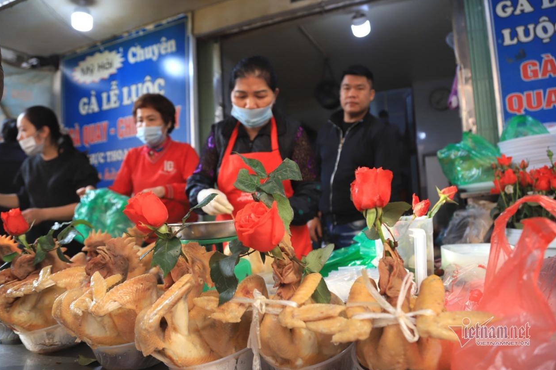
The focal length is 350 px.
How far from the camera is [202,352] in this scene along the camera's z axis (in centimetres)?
73

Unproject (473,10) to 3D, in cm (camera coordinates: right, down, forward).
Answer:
(165, -147, 299)

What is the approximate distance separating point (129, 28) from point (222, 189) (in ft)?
10.4

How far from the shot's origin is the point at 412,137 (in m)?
7.37

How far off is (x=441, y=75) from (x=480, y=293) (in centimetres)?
661

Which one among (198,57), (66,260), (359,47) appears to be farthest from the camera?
(359,47)

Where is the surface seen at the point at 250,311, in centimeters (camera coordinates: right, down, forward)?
(-6, 27, 74)

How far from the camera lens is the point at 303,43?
4824 millimetres

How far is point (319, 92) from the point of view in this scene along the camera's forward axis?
5.70 m

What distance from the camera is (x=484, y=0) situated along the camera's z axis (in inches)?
114

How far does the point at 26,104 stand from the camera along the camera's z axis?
4428 mm

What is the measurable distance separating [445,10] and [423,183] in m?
3.77

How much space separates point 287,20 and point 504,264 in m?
3.37

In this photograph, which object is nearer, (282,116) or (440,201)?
(440,201)

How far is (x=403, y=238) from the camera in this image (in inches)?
39.7

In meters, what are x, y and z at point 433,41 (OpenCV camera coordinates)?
(2.15, -1.98, 4.91)

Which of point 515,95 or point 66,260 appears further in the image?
point 515,95

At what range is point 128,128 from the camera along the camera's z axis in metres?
4.13

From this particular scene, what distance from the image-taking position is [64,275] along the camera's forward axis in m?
1.00

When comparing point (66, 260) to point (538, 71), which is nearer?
point (66, 260)

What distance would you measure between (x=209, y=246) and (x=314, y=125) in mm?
6905

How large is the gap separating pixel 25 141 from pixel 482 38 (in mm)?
3687

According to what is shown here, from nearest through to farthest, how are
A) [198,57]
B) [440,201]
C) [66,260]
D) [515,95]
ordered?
[440,201]
[66,260]
[515,95]
[198,57]
